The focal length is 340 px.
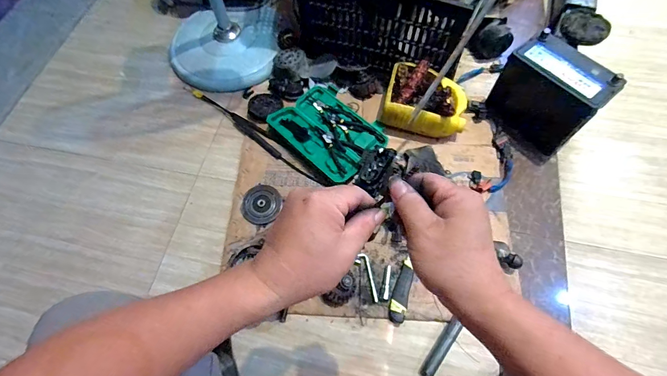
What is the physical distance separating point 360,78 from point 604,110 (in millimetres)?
714

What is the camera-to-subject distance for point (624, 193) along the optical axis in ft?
2.898

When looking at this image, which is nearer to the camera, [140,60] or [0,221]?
[0,221]

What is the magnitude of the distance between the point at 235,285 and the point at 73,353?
0.116 metres

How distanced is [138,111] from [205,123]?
23.1cm

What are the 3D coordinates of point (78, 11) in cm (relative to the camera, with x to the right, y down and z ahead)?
(-101.9, -70.7, 136.0)

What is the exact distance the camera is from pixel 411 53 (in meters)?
0.976

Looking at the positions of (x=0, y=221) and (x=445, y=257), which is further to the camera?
(x=0, y=221)

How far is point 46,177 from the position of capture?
0.943 meters

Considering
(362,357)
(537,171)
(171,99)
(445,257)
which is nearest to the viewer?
(445,257)

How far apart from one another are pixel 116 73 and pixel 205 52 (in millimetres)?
323

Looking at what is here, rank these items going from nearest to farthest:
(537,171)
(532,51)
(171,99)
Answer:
(532,51), (537,171), (171,99)

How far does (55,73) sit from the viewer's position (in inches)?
47.03

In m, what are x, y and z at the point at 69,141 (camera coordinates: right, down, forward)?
(-0.788, -0.140, 1.013)

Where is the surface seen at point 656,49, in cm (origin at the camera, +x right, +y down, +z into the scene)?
(101.6, -43.4, 106.9)

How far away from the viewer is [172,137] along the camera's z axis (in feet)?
3.343

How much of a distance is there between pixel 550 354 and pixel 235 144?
35.24 inches

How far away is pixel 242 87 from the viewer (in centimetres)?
107.2

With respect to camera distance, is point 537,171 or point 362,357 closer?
point 362,357

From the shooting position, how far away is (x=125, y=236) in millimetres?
851

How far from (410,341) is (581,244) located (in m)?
0.482

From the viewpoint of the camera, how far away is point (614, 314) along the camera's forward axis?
2.466 feet

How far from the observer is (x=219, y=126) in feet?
3.335
